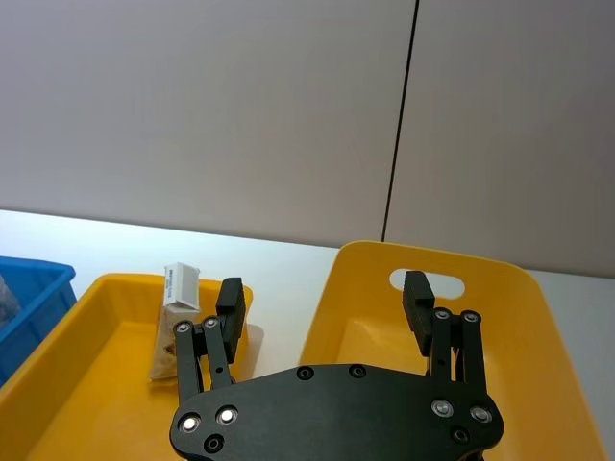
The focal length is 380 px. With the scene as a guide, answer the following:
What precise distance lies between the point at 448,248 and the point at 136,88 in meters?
0.505

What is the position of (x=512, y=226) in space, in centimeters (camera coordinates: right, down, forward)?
(29.6, -0.6, 54.6)

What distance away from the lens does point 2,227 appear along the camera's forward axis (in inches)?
24.01

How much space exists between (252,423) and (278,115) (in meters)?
0.445

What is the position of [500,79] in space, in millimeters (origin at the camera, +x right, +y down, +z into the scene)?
(220, -174, 431)

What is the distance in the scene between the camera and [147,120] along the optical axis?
1.734 feet

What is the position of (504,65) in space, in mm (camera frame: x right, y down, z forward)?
(220, -185, 421)

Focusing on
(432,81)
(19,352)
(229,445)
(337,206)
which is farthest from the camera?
(337,206)

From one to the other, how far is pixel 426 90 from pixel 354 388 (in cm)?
42.3

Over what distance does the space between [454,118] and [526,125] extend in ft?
0.282

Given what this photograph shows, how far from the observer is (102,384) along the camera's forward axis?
388 millimetres

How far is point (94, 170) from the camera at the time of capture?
1.937ft

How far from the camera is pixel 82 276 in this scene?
1.729 feet

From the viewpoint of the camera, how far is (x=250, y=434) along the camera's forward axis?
4.04 inches

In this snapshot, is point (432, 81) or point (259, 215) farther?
point (259, 215)

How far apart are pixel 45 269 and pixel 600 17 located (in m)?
0.651

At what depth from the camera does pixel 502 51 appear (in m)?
0.413

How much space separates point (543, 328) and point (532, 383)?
5.2cm

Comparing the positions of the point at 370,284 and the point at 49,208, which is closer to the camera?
the point at 370,284

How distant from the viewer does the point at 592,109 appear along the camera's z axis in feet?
1.416

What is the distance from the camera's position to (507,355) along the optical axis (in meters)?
0.406

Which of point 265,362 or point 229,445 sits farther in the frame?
point 265,362

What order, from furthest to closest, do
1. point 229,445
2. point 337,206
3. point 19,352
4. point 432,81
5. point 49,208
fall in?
point 49,208
point 337,206
point 432,81
point 19,352
point 229,445
